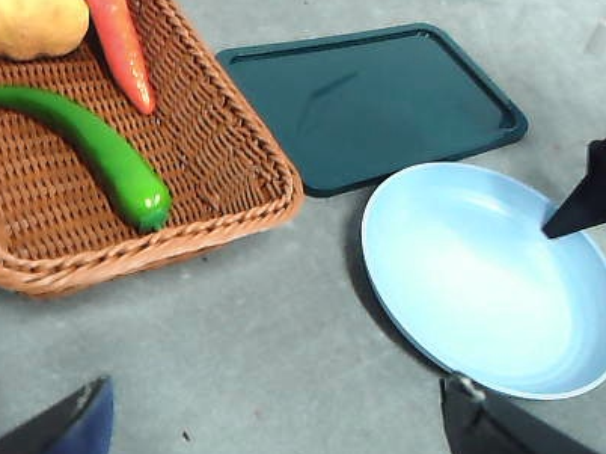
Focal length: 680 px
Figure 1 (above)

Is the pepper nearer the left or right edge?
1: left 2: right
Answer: 1
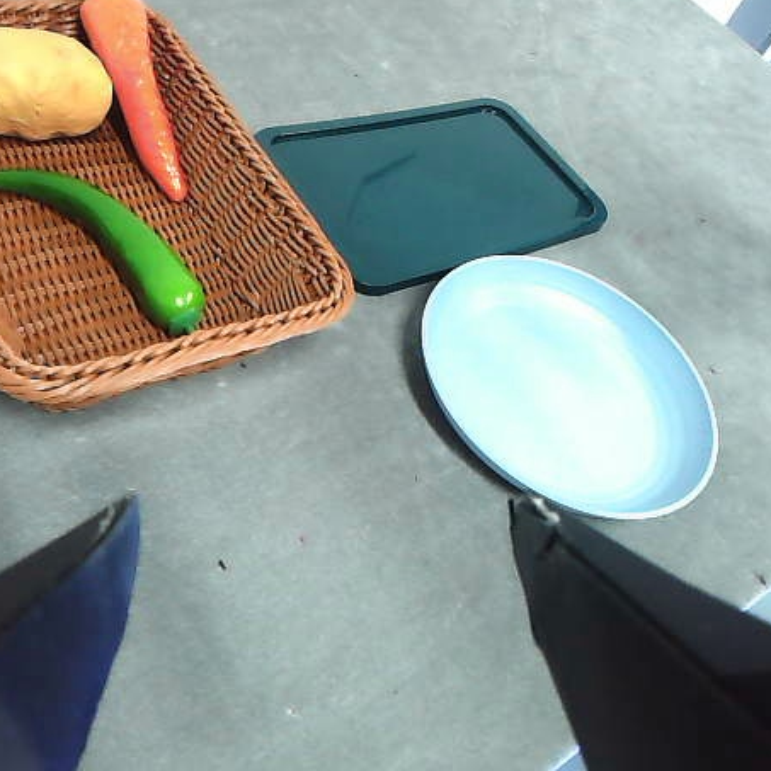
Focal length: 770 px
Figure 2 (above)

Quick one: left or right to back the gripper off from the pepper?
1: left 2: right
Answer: 2
